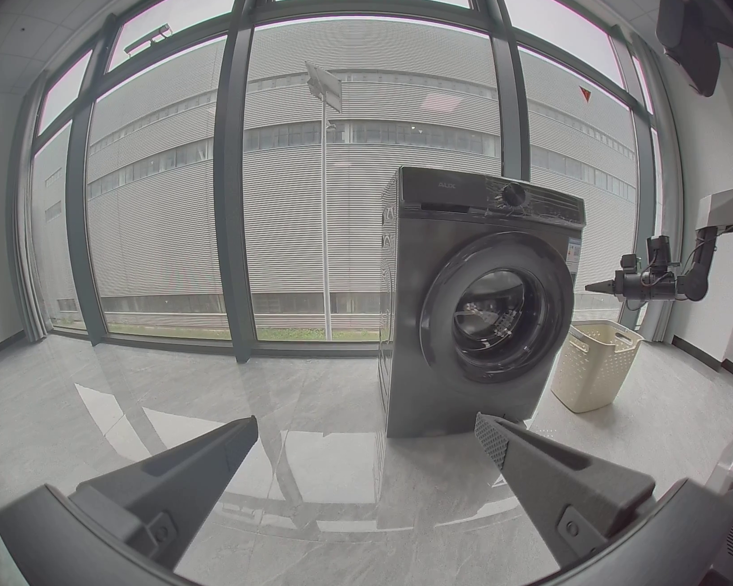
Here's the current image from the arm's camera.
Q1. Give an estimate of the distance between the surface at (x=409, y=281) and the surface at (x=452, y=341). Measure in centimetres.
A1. 22.0 centimetres

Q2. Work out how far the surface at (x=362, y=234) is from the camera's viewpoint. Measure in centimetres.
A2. 118.9 centimetres

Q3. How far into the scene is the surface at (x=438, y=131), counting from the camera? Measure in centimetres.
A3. 105.4 centimetres

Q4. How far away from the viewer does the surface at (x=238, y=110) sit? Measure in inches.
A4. 35.9 inches

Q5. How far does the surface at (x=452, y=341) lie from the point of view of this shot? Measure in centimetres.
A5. 61.9 centimetres

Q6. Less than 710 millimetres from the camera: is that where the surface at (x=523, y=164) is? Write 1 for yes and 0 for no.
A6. 0

